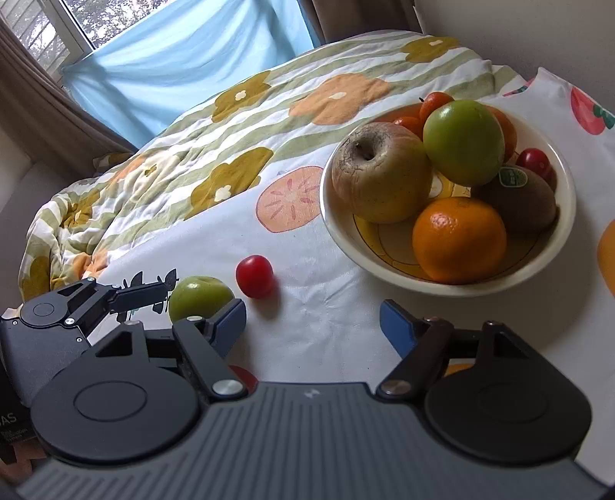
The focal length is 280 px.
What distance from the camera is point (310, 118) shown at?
2.369ft

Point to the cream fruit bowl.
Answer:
(338, 231)

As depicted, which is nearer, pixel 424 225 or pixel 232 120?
pixel 424 225

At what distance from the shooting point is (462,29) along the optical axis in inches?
31.58

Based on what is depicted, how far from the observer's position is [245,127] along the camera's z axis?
842 mm

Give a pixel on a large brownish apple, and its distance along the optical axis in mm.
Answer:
(381, 177), 172 mm

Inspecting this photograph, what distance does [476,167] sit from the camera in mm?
148

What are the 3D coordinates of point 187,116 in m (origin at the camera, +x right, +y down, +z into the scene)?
(-0.539, -0.523, 1.103)

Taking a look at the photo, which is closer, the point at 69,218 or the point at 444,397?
the point at 444,397

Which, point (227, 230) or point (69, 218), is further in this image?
point (69, 218)

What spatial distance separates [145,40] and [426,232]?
5.342ft

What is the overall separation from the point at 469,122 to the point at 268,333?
0.20 meters

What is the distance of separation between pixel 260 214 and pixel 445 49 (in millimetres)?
844

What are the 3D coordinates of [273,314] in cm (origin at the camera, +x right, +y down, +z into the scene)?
(-2.9, 6.1, 21.6)

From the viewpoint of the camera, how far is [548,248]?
0.13 m

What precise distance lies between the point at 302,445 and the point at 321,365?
0.482 feet

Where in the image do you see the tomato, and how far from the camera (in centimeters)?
(255, 276), 21.8 centimeters

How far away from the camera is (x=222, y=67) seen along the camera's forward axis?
4.195 ft

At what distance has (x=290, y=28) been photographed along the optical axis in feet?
3.98

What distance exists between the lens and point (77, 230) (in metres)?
0.87
